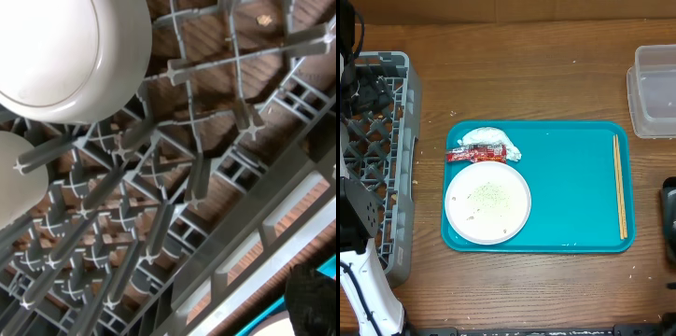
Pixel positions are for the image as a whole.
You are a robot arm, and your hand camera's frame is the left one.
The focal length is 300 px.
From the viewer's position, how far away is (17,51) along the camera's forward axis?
0.17 meters

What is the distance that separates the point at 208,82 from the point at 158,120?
5.0 cm

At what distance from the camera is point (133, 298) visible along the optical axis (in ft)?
1.05

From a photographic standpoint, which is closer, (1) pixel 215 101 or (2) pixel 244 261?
(1) pixel 215 101

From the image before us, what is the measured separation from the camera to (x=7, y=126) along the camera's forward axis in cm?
27.0

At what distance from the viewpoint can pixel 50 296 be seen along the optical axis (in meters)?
0.34

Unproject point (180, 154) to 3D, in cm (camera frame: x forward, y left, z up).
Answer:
(26.3, -1.0, 1.2)

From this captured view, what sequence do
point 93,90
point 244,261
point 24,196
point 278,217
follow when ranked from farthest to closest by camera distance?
point 244,261, point 24,196, point 278,217, point 93,90

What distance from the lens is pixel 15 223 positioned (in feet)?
0.94

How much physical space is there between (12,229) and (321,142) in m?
0.27

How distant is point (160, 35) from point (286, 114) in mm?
116

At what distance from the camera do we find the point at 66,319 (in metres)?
0.34

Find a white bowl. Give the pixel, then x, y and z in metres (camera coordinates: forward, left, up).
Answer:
(59, 56), at (0.163, 0.060, 0.062)

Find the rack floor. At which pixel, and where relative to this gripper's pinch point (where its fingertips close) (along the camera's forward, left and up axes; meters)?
[235, 140], offset (0.150, -0.062, 0.056)

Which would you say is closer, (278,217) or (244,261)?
(278,217)

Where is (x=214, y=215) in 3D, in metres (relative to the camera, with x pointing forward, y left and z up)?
(0.282, -0.042, -0.044)

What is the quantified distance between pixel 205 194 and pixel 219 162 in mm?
69

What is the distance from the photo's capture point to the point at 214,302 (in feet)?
0.66

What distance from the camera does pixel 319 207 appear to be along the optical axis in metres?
0.16
